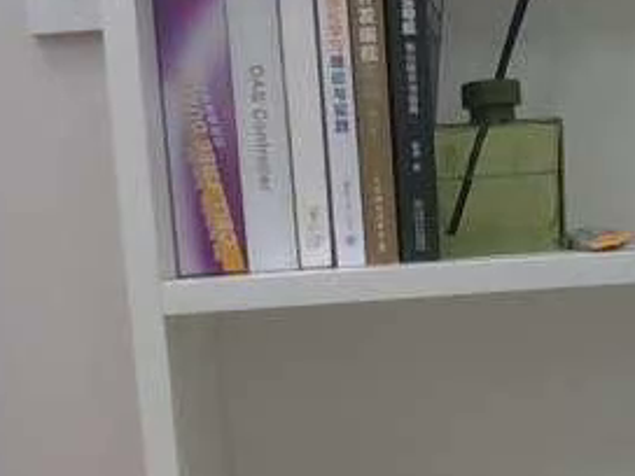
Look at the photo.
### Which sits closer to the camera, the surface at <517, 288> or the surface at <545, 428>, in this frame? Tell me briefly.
I'd say the surface at <517, 288>.

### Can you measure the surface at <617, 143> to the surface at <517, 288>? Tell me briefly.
approx 293mm

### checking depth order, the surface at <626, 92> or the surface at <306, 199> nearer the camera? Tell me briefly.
The surface at <306, 199> is closest.

